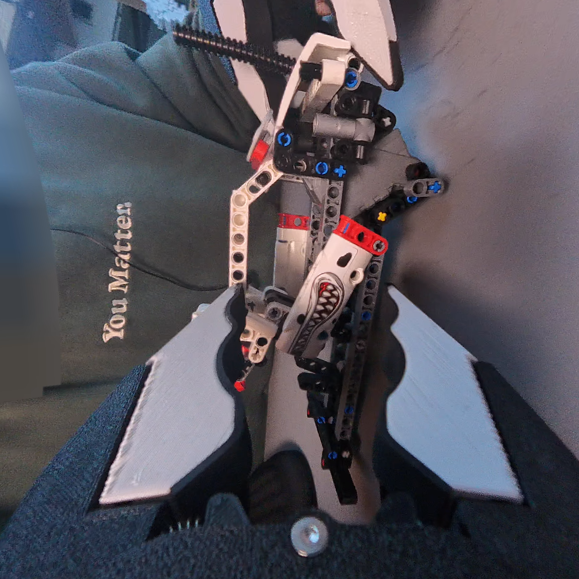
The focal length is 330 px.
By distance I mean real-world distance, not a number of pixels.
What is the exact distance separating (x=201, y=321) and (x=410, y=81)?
0.617 ft

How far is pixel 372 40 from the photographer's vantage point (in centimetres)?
13.4

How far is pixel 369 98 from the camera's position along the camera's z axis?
13.7 centimetres

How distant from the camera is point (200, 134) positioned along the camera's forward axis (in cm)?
42.4

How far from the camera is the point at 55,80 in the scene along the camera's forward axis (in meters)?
0.381

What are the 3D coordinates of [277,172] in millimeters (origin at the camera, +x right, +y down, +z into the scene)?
(-4, -47, 144)

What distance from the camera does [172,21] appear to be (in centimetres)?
405.6

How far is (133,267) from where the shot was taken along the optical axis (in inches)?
12.78

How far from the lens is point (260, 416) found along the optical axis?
0.392 metres

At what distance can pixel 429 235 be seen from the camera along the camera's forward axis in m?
0.163

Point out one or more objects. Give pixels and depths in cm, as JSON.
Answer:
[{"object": "green sweatshirt", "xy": [130, 181], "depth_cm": 35.0}, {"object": "shark-mouth panel", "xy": [320, 293], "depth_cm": 14.4}]

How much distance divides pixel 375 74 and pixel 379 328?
119 mm

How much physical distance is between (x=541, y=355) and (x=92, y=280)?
1.065ft

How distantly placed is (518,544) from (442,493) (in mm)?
13

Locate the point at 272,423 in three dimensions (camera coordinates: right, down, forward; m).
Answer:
(-0.017, 0.149, 0.356)
